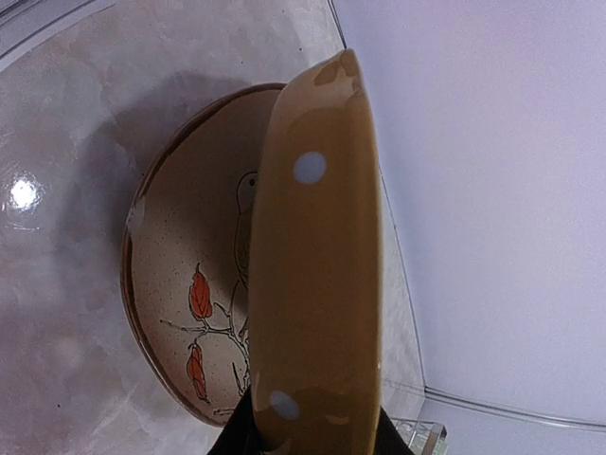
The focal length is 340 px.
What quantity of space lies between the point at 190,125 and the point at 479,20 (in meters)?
0.243

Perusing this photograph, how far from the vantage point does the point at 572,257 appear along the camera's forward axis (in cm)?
32.4

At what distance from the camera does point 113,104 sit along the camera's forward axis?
0.386 feet

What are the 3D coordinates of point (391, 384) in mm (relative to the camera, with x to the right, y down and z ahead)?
(149, 265, 514)

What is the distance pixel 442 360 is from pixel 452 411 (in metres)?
0.342

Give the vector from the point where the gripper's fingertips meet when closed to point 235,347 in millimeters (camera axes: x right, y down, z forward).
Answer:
(-40, 16, 84)

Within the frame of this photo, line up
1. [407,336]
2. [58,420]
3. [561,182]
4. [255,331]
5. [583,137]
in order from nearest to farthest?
[255,331] → [58,420] → [583,137] → [561,182] → [407,336]

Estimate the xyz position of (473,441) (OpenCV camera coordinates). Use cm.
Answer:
(53.0, 66.5, 80.4)

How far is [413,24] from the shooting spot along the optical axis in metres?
0.243

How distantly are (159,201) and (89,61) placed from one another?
2.64 inches

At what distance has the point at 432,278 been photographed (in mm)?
508

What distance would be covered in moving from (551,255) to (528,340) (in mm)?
258

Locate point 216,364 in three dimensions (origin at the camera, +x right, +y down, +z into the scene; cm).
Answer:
(-4.7, 7.3, 16.6)

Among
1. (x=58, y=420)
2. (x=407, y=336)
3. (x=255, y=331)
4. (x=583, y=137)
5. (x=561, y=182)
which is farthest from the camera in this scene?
(x=407, y=336)

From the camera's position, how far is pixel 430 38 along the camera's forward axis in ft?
0.804

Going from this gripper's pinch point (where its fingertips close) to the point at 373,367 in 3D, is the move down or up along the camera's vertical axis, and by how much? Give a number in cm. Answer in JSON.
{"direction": "up", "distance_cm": 2.7}

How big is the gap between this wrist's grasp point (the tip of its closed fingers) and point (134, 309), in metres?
0.069

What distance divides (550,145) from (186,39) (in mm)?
313

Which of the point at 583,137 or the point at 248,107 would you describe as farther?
the point at 583,137

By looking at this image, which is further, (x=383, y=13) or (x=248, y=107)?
(x=383, y=13)

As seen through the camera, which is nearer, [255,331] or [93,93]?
[255,331]

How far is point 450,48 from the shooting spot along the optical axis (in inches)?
9.54

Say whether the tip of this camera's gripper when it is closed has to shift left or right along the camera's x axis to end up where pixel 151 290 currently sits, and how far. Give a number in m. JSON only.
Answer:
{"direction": "left", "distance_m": 0.063}

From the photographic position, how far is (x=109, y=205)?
4.87 inches

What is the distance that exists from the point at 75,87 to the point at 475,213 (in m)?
0.397

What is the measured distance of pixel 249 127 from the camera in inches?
6.07

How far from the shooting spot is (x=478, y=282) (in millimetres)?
456
